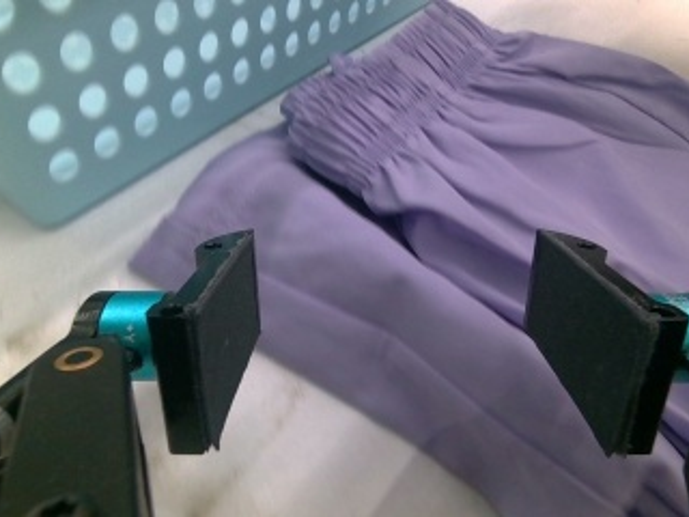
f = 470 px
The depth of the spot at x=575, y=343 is 8.5 cm.
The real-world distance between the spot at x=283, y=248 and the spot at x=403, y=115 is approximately 7.3 cm.
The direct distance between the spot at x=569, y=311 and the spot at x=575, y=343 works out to 0.6 cm.
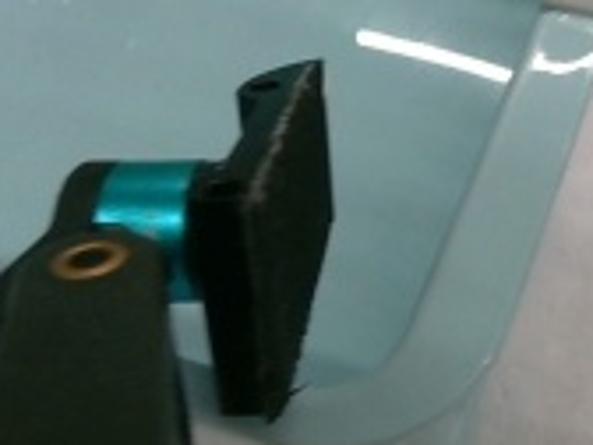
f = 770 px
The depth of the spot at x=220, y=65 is 23.0 cm.
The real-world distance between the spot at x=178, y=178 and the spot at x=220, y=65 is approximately 14.3 cm.
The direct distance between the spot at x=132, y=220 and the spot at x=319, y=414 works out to 3.0 cm.
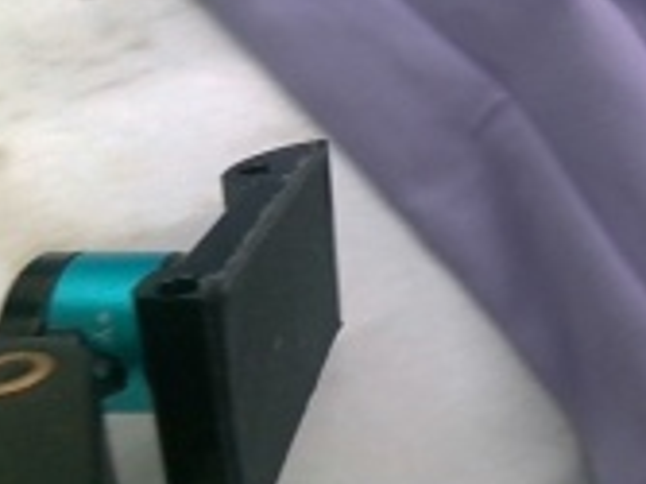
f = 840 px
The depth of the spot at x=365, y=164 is 12.3 cm.
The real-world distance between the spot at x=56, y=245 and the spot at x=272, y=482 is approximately 4.5 cm.
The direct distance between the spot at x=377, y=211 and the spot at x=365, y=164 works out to 0.7 cm.
